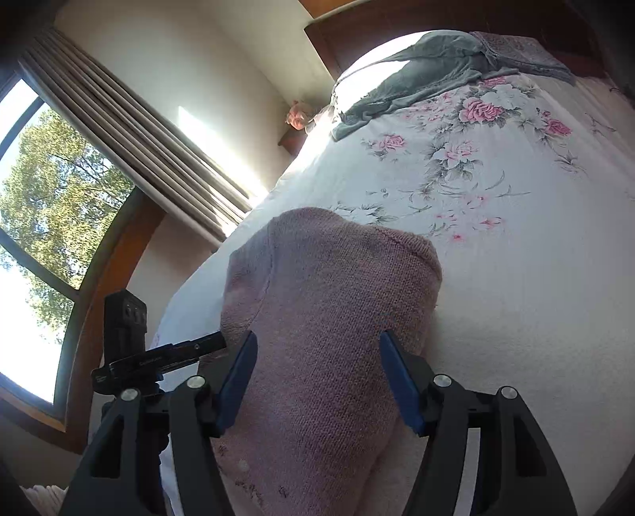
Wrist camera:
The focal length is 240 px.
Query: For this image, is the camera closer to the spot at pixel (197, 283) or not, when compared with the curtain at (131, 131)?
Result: Yep.
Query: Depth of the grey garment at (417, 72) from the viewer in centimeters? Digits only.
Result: 63.4
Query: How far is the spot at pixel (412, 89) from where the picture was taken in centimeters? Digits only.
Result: 66.8
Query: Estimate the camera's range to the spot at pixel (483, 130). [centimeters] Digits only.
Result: 45.0
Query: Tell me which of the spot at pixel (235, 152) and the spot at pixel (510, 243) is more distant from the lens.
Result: spot at pixel (235, 152)
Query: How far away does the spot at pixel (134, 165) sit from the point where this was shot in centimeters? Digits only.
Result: 73.9
